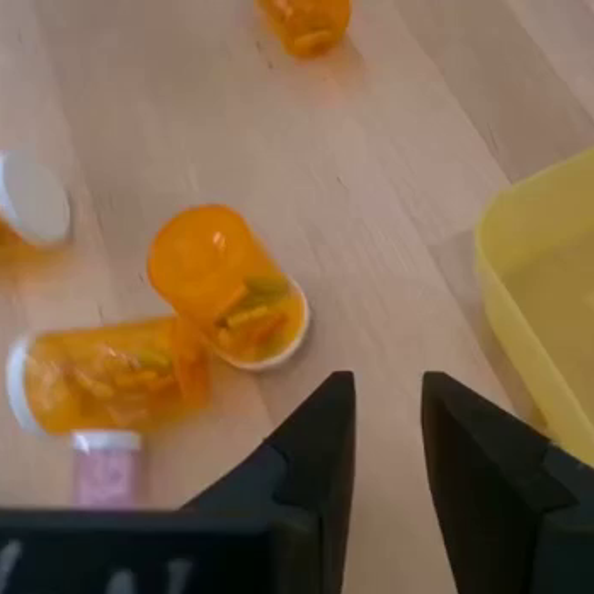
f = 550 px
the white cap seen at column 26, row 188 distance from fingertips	229 mm
